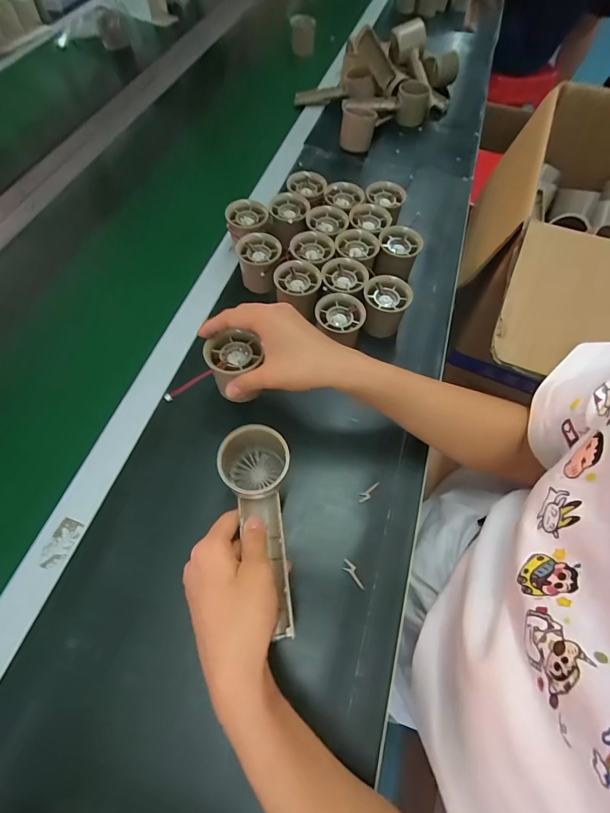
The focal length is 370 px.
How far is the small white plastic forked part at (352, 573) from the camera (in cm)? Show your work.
Endpoints: (343, 565), (364, 588)
Real span ≈ 2.9 cm
Span in pixels = √((364 - 343)² + (588 - 565)²) = 31 px
Distance = focal length · real span / span in pixels = 370 · 2.9 / 31 = 34.6 cm
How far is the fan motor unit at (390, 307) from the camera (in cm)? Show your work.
Endpoints: (387, 275), (387, 338)
Real span ≈ 7.9 cm
Span in pixels = 338 - 275 = 63 px
Distance = focal length · real span / span in pixels = 370 · 7.9 / 63 = 46.4 cm
